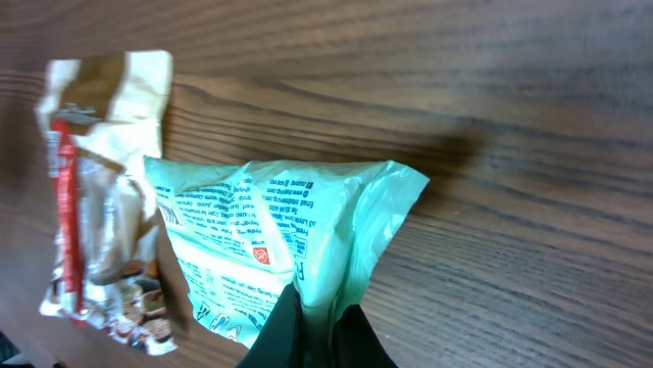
Q1. Determine whether the surface at 600,277 or the surface at 67,323 is closer to the camera.
A1. surface at 600,277

Q2. Is the surface at 409,65 less than 30 cm away from where the picture was taken? True or false?
A2. true

Q3. Is the surface at 476,73 or the surface at 103,27 the nearer one?
A3. surface at 476,73

Q4. What is the depth value of the surface at 505,307, in centimetres? Digits only.
A4. 13.0

Q5. In this picture, how far from the camera is the surface at 424,132, in centimetres? Digits only.
A5. 13.3

